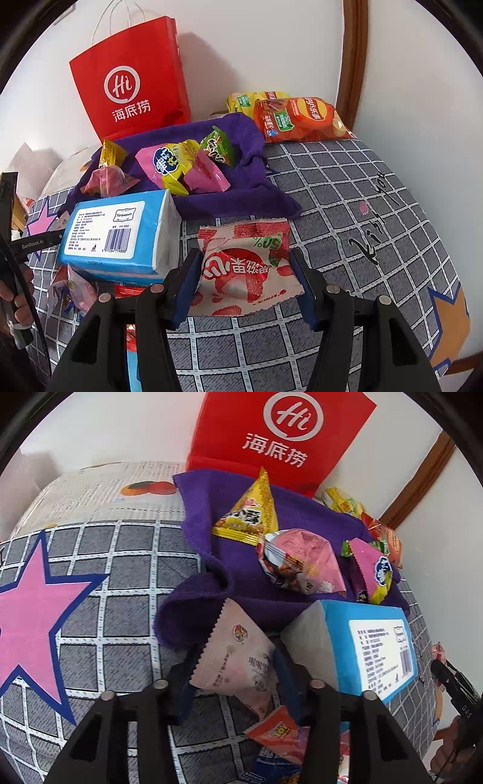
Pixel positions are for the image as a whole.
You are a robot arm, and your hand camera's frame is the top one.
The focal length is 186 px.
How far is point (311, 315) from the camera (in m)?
0.07
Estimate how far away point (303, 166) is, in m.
0.28
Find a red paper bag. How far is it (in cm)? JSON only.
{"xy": [133, 82], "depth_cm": 24.8}
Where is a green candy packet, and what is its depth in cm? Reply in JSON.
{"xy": [217, 148], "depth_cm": 26.2}
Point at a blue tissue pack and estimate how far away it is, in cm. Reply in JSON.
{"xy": [121, 232], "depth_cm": 14.6}
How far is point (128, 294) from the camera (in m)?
0.15
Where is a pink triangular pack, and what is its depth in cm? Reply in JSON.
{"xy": [109, 181], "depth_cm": 20.8}
